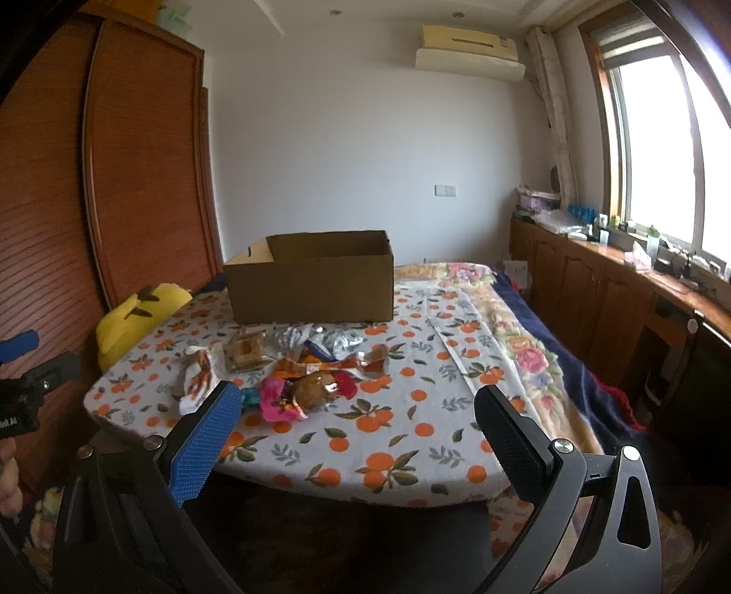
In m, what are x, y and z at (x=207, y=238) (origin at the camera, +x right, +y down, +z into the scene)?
(-0.765, -0.326, 1.250)

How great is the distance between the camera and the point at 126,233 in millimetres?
708

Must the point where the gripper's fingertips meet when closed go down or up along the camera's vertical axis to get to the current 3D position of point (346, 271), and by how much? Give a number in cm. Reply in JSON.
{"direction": "up", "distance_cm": 8.6}

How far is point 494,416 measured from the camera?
84mm

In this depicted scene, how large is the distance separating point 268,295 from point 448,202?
1.912 metres

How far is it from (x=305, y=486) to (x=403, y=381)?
7.09 inches

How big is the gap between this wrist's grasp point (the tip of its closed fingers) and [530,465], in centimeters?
8.5

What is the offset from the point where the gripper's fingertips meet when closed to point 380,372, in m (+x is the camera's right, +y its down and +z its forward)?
(0.028, 0.055, 0.233)

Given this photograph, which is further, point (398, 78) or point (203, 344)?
point (398, 78)

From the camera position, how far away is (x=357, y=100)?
5.618 ft

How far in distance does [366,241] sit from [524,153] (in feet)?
6.633

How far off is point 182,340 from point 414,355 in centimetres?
41.3

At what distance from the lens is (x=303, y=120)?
180.0 cm

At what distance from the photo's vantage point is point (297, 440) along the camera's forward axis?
26.3 centimetres

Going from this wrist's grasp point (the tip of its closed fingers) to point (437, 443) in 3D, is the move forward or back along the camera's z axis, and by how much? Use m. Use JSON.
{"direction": "forward", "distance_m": 0.121}

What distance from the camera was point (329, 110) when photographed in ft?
5.759

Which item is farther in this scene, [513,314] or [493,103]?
[493,103]

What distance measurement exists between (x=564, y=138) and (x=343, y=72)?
5.559 feet

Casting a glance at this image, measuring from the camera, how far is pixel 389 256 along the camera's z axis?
437 millimetres

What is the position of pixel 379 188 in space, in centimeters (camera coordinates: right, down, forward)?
(15.7, -86.2, 200.8)

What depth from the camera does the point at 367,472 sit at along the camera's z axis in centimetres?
22.6

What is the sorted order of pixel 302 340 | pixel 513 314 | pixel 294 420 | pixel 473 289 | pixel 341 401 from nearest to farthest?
pixel 294 420 < pixel 341 401 < pixel 302 340 < pixel 513 314 < pixel 473 289

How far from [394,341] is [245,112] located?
2300 millimetres

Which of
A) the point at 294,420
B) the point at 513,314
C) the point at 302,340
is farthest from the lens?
the point at 513,314

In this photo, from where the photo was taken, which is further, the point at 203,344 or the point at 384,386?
the point at 203,344

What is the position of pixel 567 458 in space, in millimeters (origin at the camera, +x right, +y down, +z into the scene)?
(58, 43, 53)

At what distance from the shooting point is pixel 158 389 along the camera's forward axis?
0.319 metres
